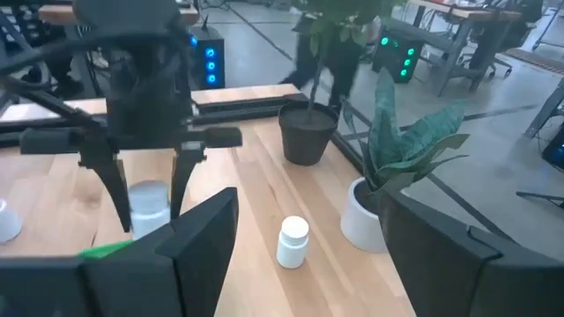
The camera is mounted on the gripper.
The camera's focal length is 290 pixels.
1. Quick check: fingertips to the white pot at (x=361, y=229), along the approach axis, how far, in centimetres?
I'd say 26.9 cm.
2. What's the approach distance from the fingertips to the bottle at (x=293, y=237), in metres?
It's 0.219 m.
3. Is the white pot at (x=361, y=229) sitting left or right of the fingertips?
From what I can see, right.
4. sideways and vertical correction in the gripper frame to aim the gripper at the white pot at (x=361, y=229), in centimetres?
It's 10.9 cm to the right and 19.6 cm down in the gripper's frame.
